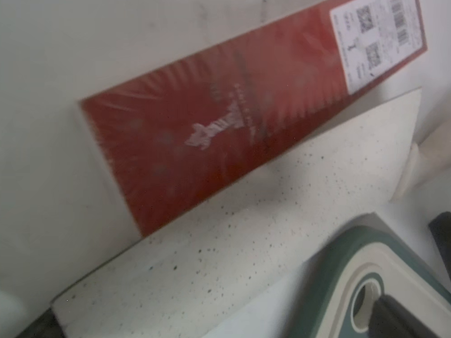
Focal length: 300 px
Measure how far the knife at <219, 261> is from the gripper's fingertips.

0.9 in

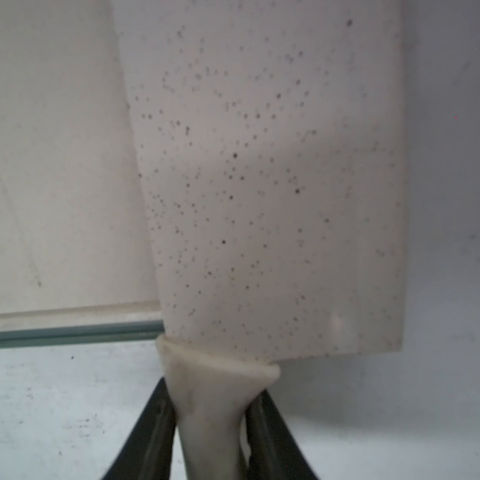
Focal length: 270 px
Measure how far the knife at <268, 187> is from the gripper's fingertips.

2.8 in

